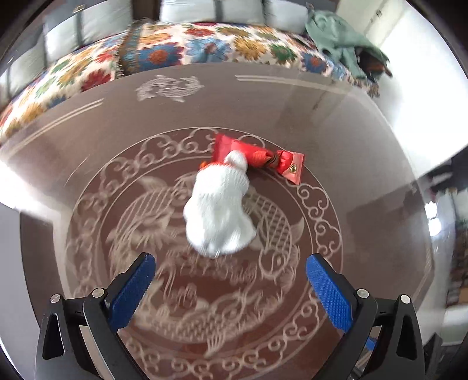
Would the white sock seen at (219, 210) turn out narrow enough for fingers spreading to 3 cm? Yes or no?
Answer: no
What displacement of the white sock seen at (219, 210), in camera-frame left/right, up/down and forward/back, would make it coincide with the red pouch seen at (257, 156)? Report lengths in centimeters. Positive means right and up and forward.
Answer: [+4.0, +5.8, +4.4]
